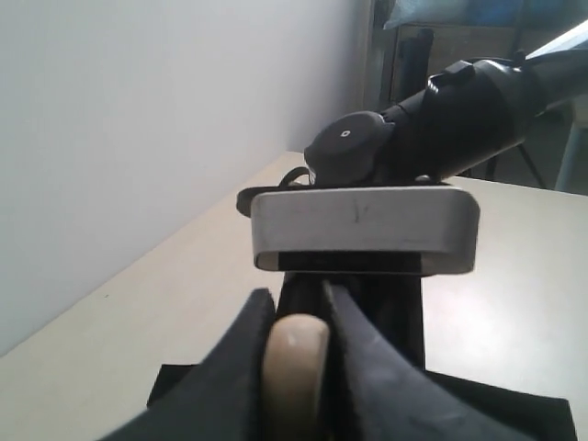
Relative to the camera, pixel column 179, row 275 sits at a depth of 0.629 meters.
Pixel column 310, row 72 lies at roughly 1.042 meters from the camera.
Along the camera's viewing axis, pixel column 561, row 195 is 0.863 meters out.
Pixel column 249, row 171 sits 0.901 meters from the camera.
